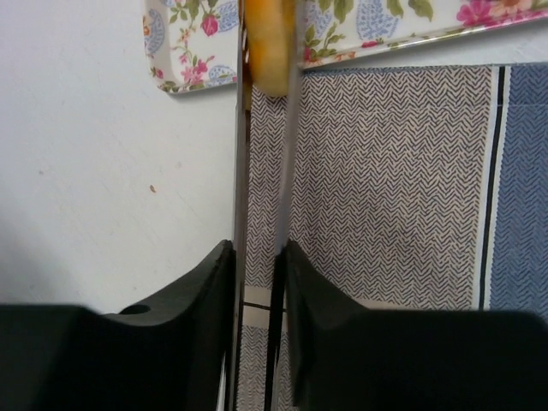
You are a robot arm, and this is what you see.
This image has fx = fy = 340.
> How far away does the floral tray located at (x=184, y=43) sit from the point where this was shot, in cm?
22.7 cm
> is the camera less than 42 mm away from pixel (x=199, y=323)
no
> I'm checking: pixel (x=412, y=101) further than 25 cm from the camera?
no
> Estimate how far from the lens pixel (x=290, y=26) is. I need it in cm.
17.2 cm
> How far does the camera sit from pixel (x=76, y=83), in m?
0.265 m
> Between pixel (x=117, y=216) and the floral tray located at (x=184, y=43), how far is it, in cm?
13.7 cm
